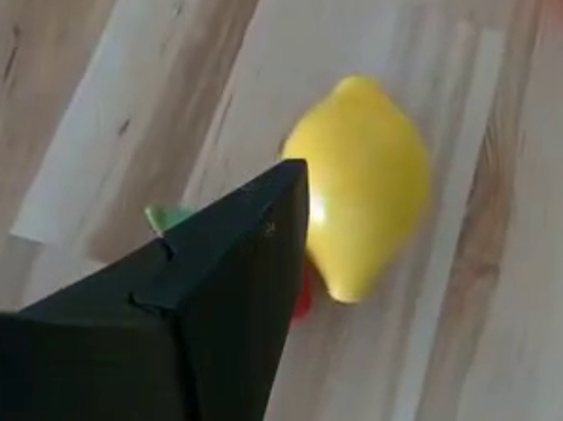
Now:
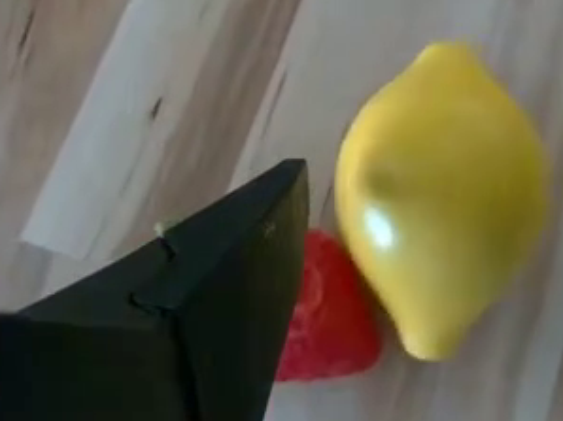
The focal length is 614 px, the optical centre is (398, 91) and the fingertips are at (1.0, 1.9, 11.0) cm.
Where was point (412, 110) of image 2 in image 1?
[337, 125]
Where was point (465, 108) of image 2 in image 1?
[373, 124]
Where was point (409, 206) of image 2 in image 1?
[336, 194]
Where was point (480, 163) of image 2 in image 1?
[383, 162]
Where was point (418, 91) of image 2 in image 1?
[341, 112]
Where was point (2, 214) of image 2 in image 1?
out of view
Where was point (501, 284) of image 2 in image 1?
[398, 249]
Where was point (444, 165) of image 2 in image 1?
[360, 164]
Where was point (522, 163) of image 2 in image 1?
[411, 163]
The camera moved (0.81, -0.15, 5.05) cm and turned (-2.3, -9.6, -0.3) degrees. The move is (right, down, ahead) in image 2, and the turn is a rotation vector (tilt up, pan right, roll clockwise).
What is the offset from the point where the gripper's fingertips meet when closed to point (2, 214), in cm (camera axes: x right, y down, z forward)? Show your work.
Match in image 1: out of view, so can't triangulate
Depth by eye: about 14.9 cm
Right of the camera = (x - centre x) * depth / focal length = (2 - 398) * 14.9 / 614 = -9.6 cm
Down from the camera = (y - centre y) * depth / focal length = (214 - 91) * 14.9 / 614 = 3.0 cm
Offset = (right, down, depth) - fingertips = (-9.6, 3.0, 14.9) - (1.0, 1.9, 11.0) = (-10.6, 1.1, 3.9) cm
Would the fingertips close on that exact spot? no
